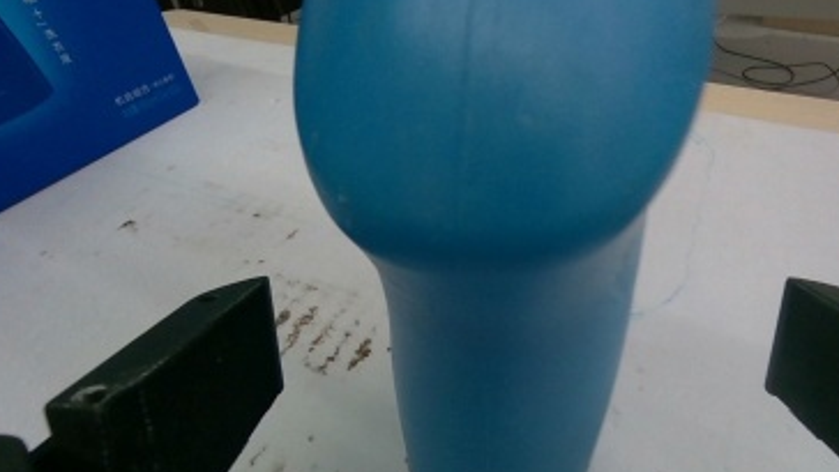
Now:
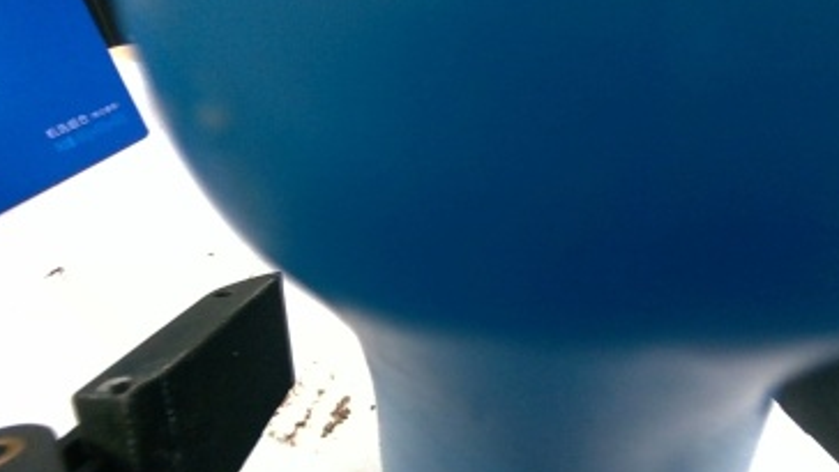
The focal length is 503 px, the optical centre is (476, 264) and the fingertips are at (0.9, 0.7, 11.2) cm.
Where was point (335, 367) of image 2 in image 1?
[359, 315]
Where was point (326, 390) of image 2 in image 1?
[351, 332]
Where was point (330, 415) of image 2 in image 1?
[355, 353]
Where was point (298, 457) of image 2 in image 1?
[330, 385]
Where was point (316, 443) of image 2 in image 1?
[343, 373]
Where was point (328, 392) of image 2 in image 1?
[353, 335]
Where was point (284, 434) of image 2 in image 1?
[318, 365]
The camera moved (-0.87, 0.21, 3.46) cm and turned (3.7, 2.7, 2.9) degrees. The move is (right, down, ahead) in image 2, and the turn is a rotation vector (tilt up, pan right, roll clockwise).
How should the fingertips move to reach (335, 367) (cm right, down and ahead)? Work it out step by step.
In image 1: (359, 315)
Lens distortion: small
Corrected for the turn = (359, 315) rotated by (-3.7, -2.7, -2.9) degrees = (336, 356)
Disparity in y = 356 − 367 = -11 px
Pixels from centre = 356 − 264 = 92 px
Depth = (focal length × move down − pixels from centre × move ahead) / disparity = (503 × 0.21 − 92 × 3.46) / (-11) = (105.63 − 318.32) / (-11) = -212.69 / (-11) = 19.3 cm
Right of the camera = (x − centre x) × depth / focal length = (335 − 476) × 19.3 / 503 = -5.4 cm
Down from the camera = (y − centre y) × depth / focal length = (367 − 264) × 19.3 / 503 = 4.0 cm
From the fingertips = (right, down, depth) − fingertips = (-5.4, 4.0, 19.3) − (0.9, 0.7, 11.2) = (-6.3, 3.3, 8.1) cm
Would the fingertips close on that exact spot? no
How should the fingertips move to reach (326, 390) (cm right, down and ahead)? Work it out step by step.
In image 1: (351, 332)
Lens distortion: small
Corrected for the turn = (351, 332) rotated by (-3.7, -2.7, -2.9) degrees = (328, 374)
Disparity in y = 374 − 390 = -16 px
Pixels from centre = 374 − 264 = 110 px
Depth = (focal length × move down − pixels from centre × move ahead) / disparity = (503 × 0.21 − 110 × 3.46) / (-16) = (105.63 − 380.6) / (-16) = -274.97 / (-16) = 17.2 cm
Right of the camera = (x − centre x) × depth / focal length = (326 − 476) × 17.2 / 503 = -5.1 cm
Down from the camera = (y − centre y) × depth / focal length = (390 − 264) × 17.2 / 503 = 4.3 cm
From the fingertips = (right, down, depth) − fingertips = (-5.1, 4.3, 17.2) − (0.9, 0.7, 11.2) = (-6.0, 3.6, 6.0) cm
Would the fingertips close on that exact spot? no
